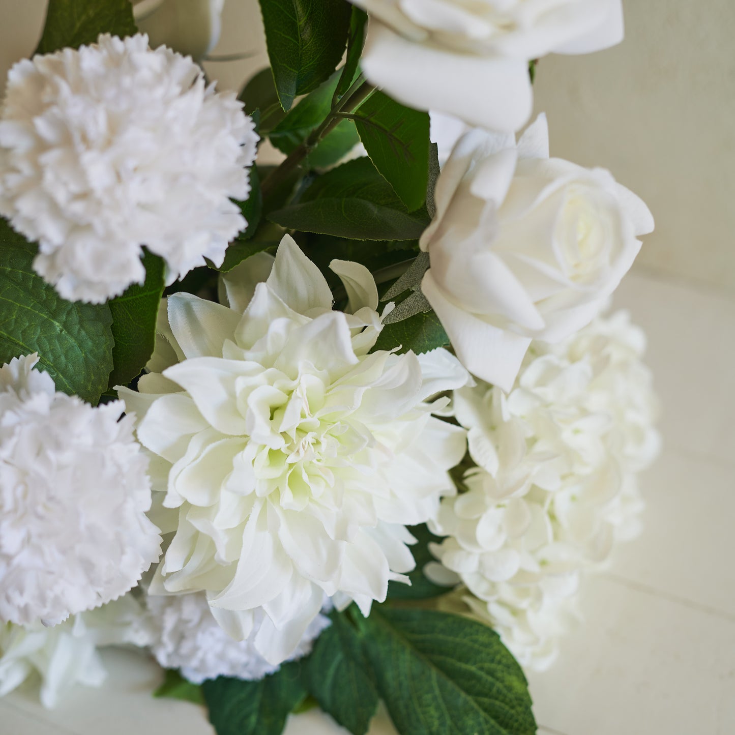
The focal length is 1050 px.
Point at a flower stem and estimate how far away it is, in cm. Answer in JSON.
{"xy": [318, 134], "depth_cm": 44.6}
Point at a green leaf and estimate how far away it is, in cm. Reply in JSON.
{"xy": [353, 206], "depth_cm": 42.5}
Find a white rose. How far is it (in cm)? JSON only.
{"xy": [524, 247], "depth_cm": 36.1}
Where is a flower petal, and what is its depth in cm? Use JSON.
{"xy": [448, 80], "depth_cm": 33.2}
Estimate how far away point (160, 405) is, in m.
0.40
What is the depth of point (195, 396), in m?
0.39
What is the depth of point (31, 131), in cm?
33.9
